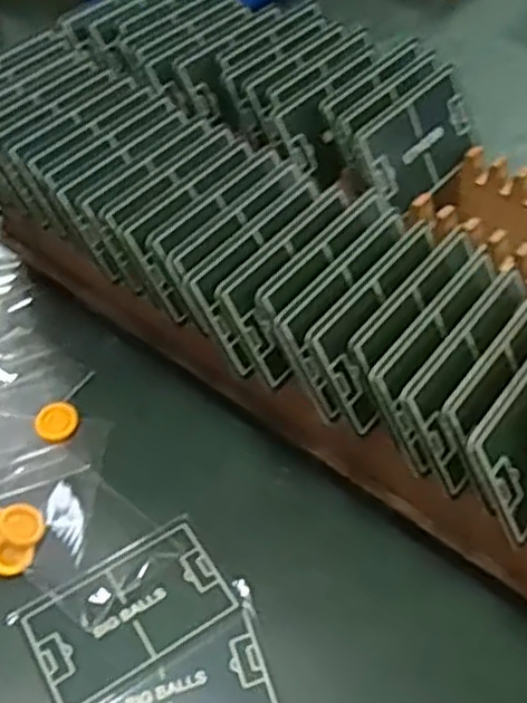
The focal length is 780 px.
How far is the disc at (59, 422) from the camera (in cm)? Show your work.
Edges: (33, 422), (79, 422)
Actual size: about 2.3 cm
Apparent size = 79 - 33 = 46 px
Distance = focal length * actual size / apparent size = 780 * 2.3 / 46 = 39.0 cm
